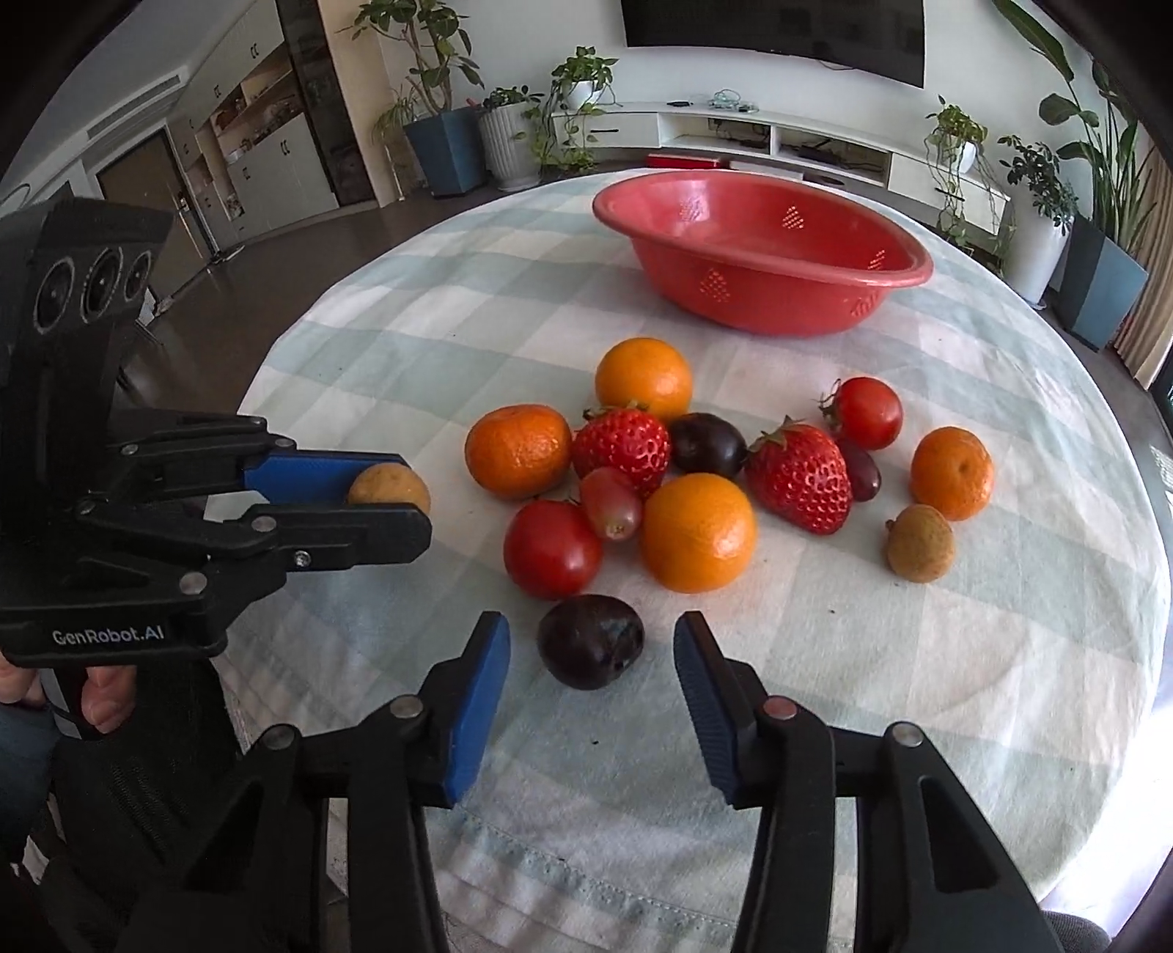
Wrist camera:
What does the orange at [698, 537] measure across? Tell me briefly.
The orange at [698, 537]: about 1.3 in.

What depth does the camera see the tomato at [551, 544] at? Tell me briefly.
4.8 in or so.

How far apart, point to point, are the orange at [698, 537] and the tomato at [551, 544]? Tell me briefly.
approx 1.6 in

